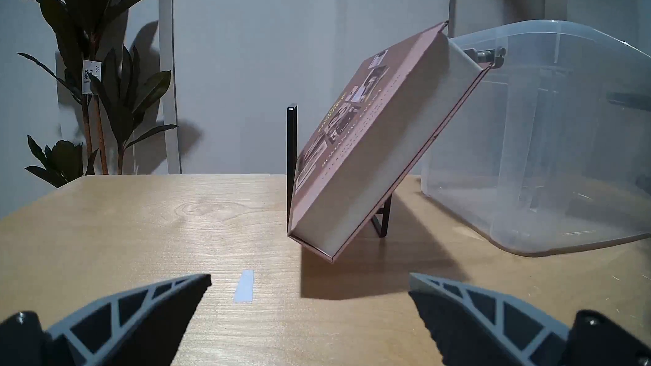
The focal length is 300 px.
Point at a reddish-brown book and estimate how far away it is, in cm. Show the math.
Pixel: (405, 91)
Opposite edges: (292, 237), (447, 37)
Size in pixels = sqrt((447 - 292)**2 + (237 - 37)**2) = 253 px
Physical size ~ 16.3 cm
Distance from the camera = focal length * physical size / size in pixels = 300 * 16.3 / 253 = 19.3 cm
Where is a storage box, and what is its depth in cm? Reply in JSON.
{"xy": [559, 156], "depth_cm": 25.3}
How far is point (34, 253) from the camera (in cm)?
26.6
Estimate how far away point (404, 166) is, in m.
0.194
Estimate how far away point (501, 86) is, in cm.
27.8
